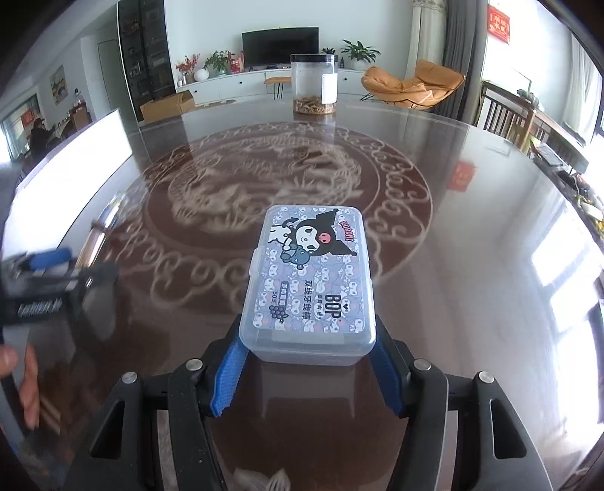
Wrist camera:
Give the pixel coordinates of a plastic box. x=311, y=281
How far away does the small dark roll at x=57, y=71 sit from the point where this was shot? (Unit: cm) I don't see any small dark roll in this image.
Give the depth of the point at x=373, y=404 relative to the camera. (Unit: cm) From the viewpoint of this photo, the point at x=373, y=404 is 10.0 centimeters away.
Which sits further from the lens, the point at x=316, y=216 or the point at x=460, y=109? Comparing the point at x=316, y=216 and the point at x=460, y=109, the more distant object is the point at x=460, y=109.
